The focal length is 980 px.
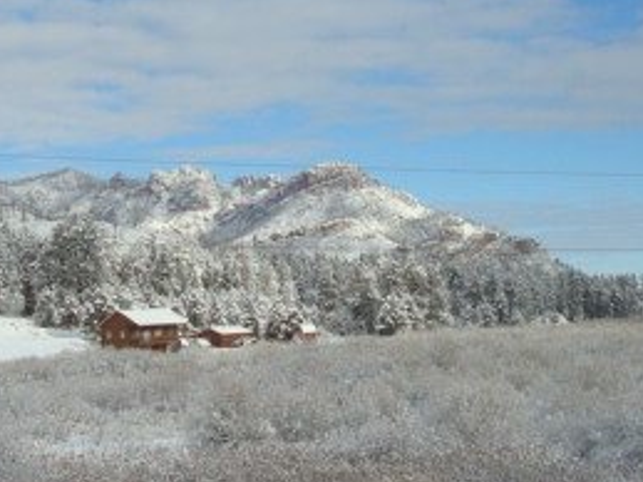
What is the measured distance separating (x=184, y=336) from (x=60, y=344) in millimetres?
11914

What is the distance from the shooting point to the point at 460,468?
63.1 ft

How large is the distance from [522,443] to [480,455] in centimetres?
151

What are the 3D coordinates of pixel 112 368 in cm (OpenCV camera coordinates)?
(-793, 476, 3803)

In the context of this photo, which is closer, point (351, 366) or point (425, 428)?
point (425, 428)

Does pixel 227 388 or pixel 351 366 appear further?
pixel 351 366

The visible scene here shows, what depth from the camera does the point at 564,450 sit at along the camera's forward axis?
20.8 metres

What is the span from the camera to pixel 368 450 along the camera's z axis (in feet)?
69.4

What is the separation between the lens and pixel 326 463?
2034 cm

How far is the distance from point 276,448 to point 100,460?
3745mm

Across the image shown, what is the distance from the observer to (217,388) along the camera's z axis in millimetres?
27157

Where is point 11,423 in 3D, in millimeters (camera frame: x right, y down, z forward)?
(-7933, 4590, 25694)

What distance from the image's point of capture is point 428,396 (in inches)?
1035

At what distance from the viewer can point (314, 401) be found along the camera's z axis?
24.8 meters

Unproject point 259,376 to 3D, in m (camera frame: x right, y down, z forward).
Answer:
(-1.91, 4.05, 30.63)

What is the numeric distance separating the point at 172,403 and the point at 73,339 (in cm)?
4845

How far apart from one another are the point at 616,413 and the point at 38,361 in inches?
1074

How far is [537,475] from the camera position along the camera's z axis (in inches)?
727

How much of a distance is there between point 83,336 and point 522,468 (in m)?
64.0

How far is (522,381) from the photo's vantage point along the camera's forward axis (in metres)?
28.0
